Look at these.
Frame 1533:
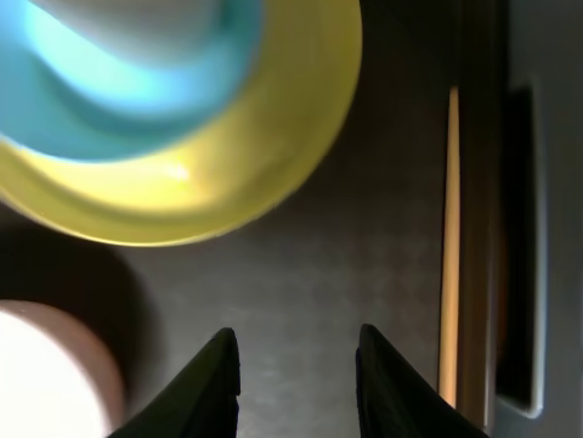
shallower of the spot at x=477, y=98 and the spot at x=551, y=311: The spot at x=551, y=311.
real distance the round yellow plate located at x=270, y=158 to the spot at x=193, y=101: 4.2cm.
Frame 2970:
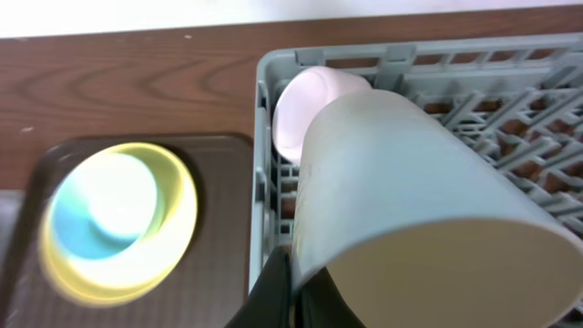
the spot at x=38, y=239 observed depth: 36.2cm.
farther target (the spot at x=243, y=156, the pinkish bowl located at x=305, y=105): The spot at x=243, y=156.
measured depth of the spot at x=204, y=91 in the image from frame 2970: 42.2cm.
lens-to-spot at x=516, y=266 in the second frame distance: 10.2cm.
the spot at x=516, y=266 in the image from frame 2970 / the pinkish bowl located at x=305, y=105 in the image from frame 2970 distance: 21.9cm.
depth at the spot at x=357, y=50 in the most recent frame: 30.7cm.
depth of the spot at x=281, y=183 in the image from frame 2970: 34.9cm.
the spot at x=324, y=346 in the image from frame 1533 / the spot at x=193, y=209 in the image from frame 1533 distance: 9.1cm.
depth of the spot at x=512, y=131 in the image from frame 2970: 34.8cm.
